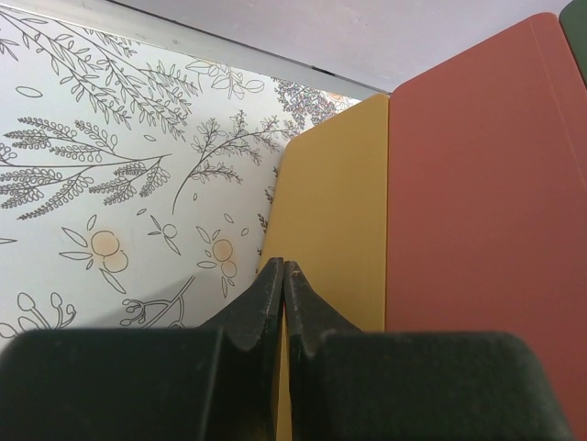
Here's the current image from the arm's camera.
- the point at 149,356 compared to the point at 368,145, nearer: point at 149,356
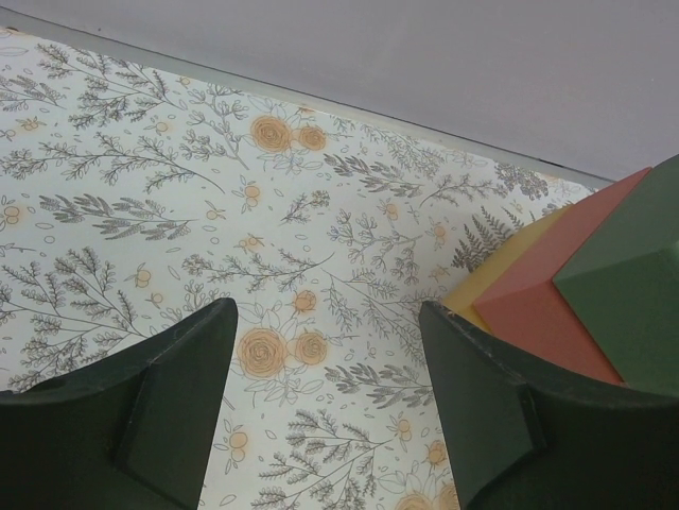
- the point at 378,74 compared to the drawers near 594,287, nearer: drawers near 594,287
